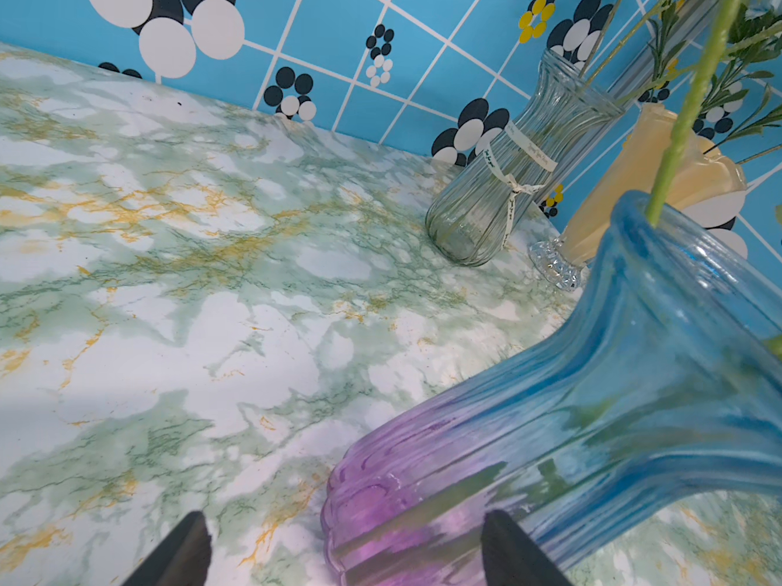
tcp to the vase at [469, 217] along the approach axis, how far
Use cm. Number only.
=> 40.2
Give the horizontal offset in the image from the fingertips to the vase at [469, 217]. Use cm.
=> 15.7 right
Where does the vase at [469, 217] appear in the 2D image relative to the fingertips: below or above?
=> above
